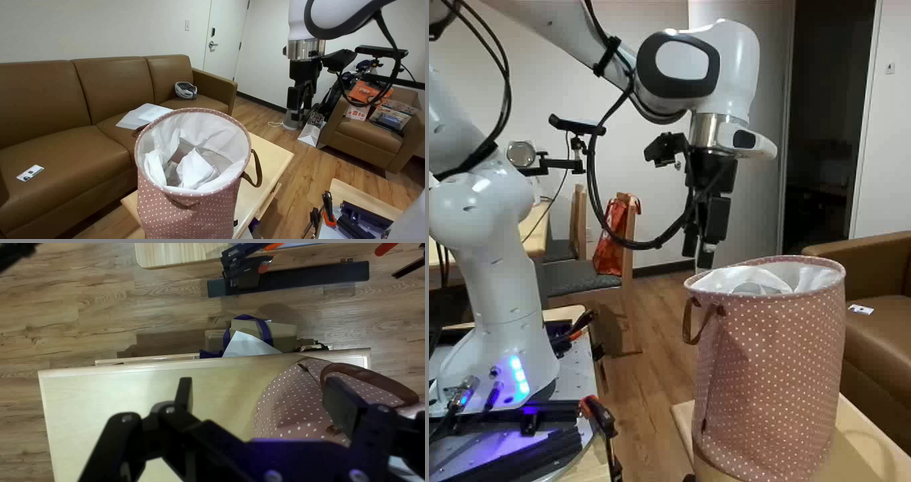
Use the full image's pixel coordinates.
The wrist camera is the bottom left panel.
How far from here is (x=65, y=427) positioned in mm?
839

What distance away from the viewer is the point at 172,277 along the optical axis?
4.794 ft

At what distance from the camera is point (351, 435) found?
0.13 meters

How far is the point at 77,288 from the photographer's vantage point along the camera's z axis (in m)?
1.54

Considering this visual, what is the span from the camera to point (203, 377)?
749 mm

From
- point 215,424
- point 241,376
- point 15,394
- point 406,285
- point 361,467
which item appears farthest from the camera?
point 15,394

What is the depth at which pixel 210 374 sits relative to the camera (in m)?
0.74

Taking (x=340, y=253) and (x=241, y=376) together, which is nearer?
(x=241, y=376)

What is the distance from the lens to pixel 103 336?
1557 mm

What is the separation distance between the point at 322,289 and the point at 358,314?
24.5cm

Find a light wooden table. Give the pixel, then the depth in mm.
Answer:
(116,402), 799 mm

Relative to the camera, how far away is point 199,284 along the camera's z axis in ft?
4.74

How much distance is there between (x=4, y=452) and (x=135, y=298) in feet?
4.84

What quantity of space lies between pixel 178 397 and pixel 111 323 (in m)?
1.57

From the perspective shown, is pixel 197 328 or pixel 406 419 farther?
pixel 197 328

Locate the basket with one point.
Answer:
[298, 402]

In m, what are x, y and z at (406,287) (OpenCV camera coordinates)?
(1.032, -0.406, 1.307)

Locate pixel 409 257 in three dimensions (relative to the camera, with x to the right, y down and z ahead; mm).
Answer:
(1030, -561, 1287)

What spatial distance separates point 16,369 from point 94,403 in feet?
4.21
